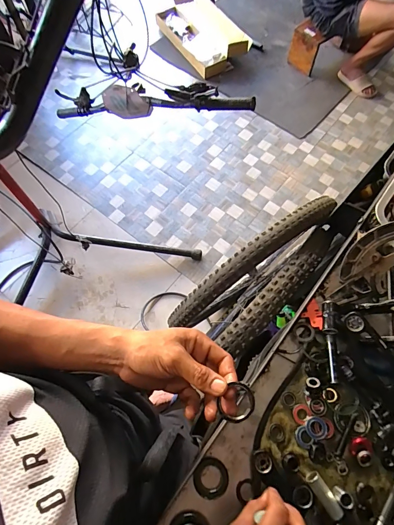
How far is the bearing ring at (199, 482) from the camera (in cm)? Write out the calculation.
Endpoints: (210, 456), (210, 500)
Real size: about 6.1 cm
Apparent size = 500 - 456 = 44 px
Focal length: about 310 px
Depth = focal length * real size / apparent size = 310 * 6.1 / 44 = 43.0 cm
